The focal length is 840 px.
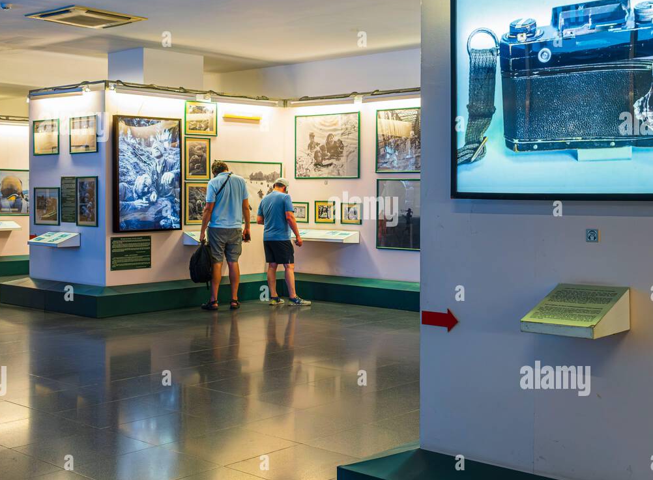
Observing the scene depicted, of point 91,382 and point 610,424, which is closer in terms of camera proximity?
point 610,424

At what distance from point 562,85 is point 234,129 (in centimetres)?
1016

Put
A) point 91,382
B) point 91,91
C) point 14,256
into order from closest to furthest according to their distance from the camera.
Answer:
point 91,382 → point 91,91 → point 14,256

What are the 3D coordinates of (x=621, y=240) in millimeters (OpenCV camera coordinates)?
(1357, 0, 3834)

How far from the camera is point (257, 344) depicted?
947cm

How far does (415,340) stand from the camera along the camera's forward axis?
9.82 meters

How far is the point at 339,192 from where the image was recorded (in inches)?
540

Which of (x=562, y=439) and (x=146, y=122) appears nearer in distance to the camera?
(x=562, y=439)

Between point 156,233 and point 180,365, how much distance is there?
15.2 ft

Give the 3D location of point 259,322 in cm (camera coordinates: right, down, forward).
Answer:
(-87, 108, 1106)

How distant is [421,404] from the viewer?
461 centimetres

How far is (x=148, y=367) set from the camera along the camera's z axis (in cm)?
831

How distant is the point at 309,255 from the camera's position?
46.6ft

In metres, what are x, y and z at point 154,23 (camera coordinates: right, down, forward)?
(-2.31, -2.91, 11.45)

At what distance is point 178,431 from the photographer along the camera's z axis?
20.1ft

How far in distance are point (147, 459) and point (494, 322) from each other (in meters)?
2.52

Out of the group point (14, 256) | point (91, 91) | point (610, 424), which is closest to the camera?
point (610, 424)

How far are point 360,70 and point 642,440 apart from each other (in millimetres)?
10902

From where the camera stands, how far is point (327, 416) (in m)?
6.49

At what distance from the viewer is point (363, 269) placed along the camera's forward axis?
527 inches

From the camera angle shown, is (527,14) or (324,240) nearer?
(527,14)

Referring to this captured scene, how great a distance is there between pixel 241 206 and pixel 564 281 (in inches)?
348

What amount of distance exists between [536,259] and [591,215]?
1.20 ft
